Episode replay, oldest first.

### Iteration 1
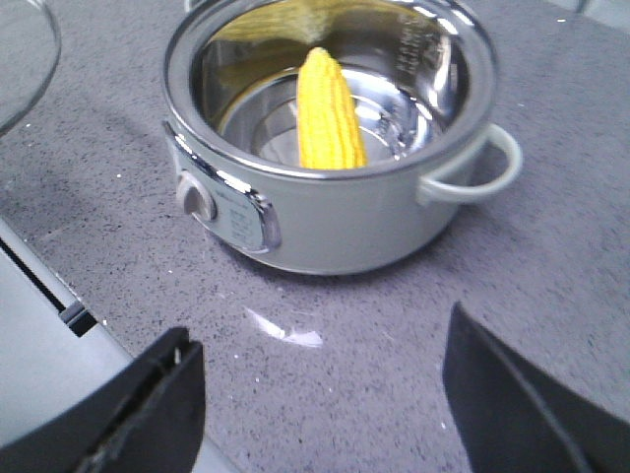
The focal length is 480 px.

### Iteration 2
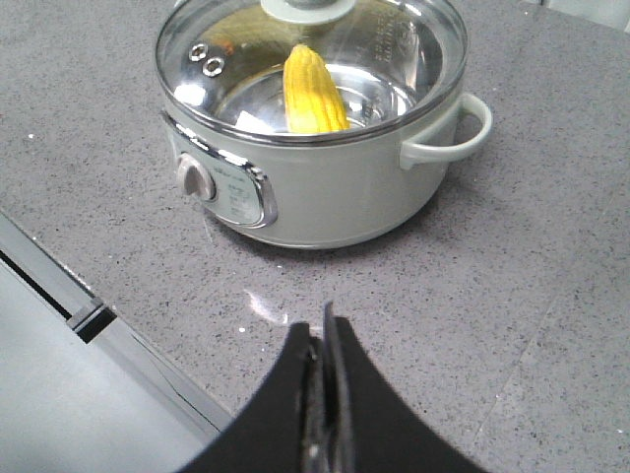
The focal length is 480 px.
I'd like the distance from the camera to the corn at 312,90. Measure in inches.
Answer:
around 16.1in
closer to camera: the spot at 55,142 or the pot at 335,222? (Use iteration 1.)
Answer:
the pot at 335,222
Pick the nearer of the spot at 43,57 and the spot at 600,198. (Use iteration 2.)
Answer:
the spot at 600,198
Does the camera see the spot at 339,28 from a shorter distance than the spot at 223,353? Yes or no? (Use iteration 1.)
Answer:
no
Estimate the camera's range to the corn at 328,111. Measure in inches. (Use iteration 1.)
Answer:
around 14.7in
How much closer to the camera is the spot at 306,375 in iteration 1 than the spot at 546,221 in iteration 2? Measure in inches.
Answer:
3.1in
